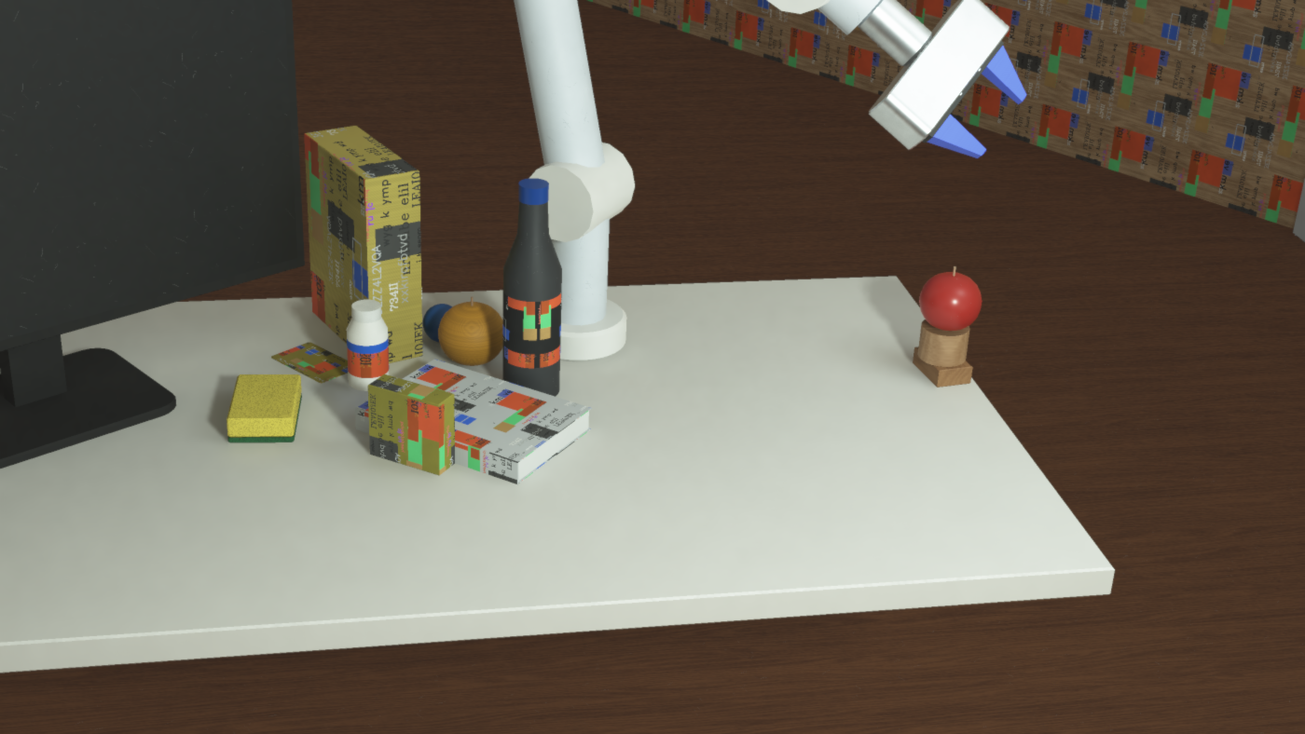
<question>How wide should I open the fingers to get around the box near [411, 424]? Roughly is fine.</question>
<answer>0.1 m</answer>
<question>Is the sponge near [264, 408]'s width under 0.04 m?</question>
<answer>no</answer>
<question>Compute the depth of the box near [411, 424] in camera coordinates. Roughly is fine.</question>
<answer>1.7 m</answer>
